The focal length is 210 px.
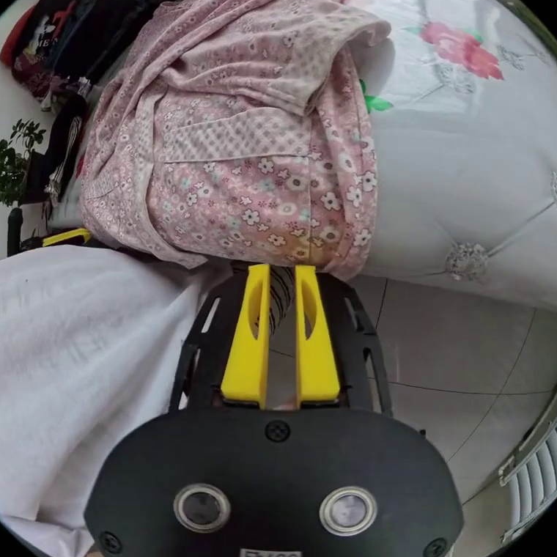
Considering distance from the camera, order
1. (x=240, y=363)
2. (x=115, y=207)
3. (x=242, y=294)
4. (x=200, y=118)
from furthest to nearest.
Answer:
(x=115, y=207)
(x=200, y=118)
(x=242, y=294)
(x=240, y=363)

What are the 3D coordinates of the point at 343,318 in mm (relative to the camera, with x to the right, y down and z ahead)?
(27, 17, 84)

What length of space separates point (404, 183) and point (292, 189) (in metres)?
0.07

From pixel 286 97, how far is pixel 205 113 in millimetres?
83

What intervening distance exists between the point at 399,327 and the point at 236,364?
86.6 centimetres

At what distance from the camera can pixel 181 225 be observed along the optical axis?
175mm

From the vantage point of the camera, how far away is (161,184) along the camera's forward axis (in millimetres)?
175

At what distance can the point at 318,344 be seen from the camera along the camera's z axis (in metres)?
0.07

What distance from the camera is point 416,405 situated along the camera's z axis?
2.139 ft

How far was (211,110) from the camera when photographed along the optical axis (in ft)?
0.45

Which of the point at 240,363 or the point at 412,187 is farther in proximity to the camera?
the point at 412,187

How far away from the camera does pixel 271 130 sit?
116 millimetres

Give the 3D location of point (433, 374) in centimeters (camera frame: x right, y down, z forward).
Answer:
(62.3, 38.9, 64.6)

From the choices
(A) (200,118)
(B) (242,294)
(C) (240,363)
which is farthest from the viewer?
(A) (200,118)

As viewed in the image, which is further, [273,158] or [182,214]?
[182,214]

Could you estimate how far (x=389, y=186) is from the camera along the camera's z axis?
106mm

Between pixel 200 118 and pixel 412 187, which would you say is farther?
pixel 200 118

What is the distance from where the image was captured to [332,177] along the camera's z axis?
0.11m

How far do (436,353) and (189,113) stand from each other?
0.99m

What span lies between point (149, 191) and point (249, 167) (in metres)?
0.13

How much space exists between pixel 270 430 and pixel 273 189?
0.434ft

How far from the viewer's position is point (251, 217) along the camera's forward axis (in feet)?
0.46

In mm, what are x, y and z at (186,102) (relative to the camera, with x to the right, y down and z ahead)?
(-91, -177, 149)
